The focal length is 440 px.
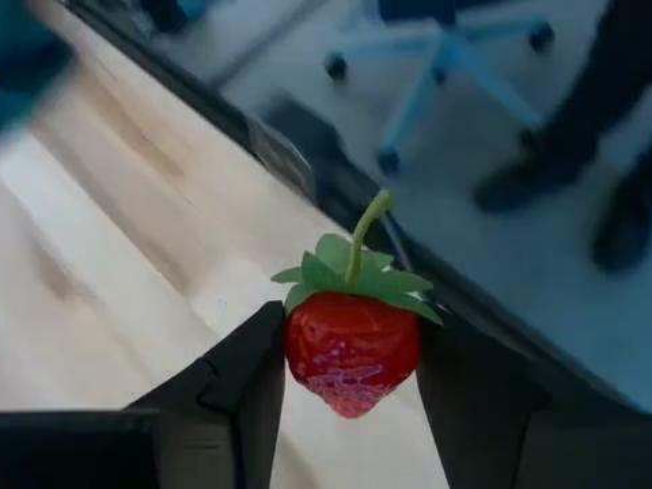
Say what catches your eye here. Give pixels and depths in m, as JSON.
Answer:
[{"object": "red toy strawberry", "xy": [348, 355], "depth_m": 0.090}]

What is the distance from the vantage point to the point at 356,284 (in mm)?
100

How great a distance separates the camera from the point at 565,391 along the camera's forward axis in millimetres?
64

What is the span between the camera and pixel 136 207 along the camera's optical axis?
0.931 ft

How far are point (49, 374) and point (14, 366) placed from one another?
0.079 ft

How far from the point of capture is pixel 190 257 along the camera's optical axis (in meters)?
0.266

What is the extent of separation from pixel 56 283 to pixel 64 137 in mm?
113

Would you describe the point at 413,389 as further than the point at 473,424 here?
Yes

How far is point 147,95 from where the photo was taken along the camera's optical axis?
32.0cm

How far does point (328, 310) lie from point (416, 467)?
160 millimetres

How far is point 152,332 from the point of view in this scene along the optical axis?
25.2cm

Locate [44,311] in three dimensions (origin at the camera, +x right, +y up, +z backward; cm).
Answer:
(-17.2, -4.1, -26.2)

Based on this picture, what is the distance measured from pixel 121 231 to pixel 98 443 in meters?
0.270

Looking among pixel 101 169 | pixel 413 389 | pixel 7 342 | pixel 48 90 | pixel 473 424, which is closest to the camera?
pixel 473 424

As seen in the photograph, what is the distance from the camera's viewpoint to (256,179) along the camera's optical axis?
281 millimetres

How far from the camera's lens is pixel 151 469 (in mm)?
35

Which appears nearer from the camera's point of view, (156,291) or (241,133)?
(156,291)

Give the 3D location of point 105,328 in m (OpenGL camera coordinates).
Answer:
(-0.130, -0.049, -0.255)
